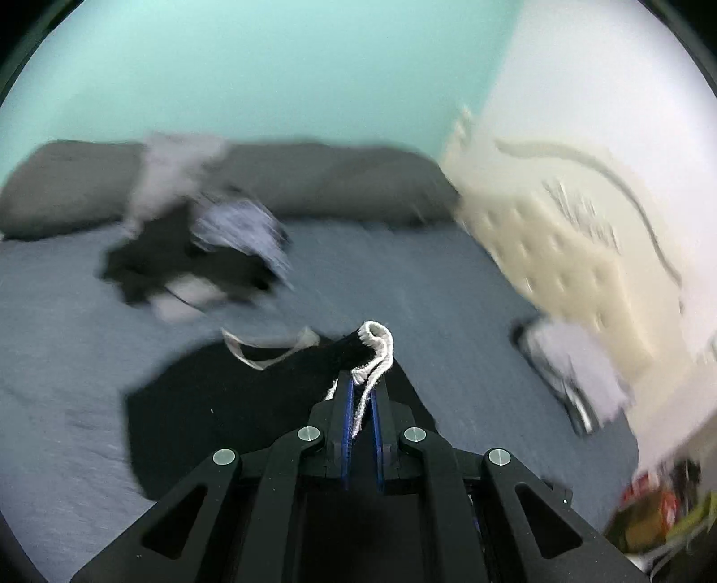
Estimate depth: the spot at <312, 446>. about 6.8 centimetres
The spot at <294, 463> to the spot at <563, 197>, how far? about 65.1 centimetres
Is the spot at <269, 79> farther from the camera than the spot at <294, 463>, or is it the other way around? the spot at <269, 79>
